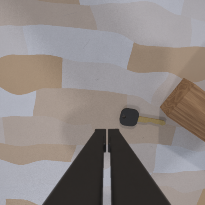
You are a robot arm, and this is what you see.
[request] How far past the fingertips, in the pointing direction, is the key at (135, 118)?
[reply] Around 0.072 m forward.
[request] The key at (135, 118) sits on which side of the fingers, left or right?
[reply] Hmm, right.
